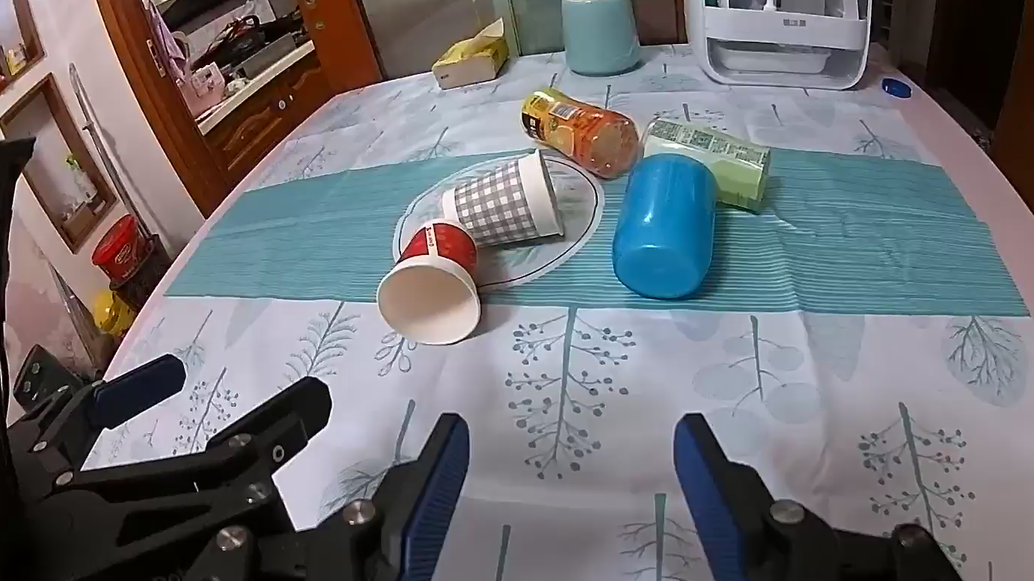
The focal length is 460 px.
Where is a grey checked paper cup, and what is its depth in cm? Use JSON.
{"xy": [506, 204], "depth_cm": 34.2}
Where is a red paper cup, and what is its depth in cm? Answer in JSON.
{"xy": [435, 283], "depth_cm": 29.8}
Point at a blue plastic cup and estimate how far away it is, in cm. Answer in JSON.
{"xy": [662, 230], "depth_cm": 29.2}
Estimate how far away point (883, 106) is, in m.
0.490
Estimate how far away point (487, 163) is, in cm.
48.9
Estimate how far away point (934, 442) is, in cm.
21.1
